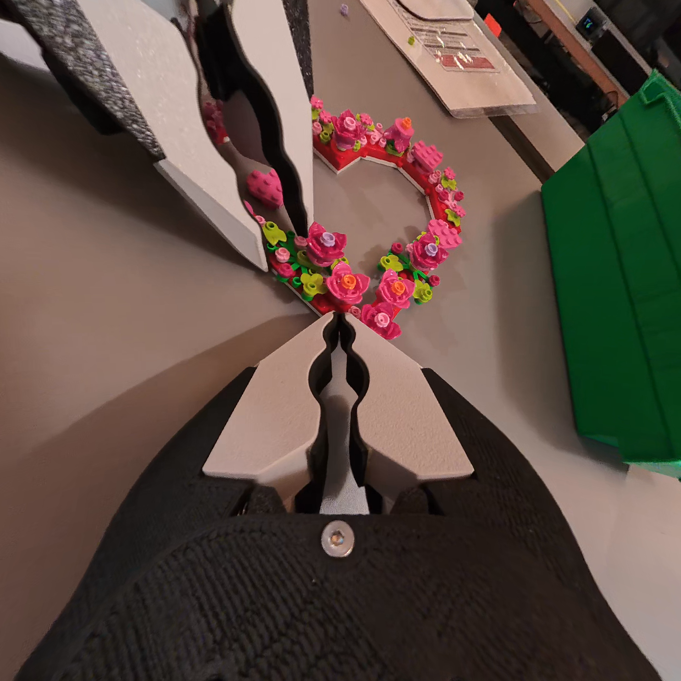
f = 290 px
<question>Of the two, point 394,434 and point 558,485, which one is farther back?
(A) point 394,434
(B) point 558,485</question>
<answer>B</answer>
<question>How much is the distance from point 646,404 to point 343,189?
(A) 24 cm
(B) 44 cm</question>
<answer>A</answer>
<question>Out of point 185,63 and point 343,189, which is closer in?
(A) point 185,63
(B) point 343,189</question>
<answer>A</answer>
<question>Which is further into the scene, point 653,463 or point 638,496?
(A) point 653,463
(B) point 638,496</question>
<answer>B</answer>
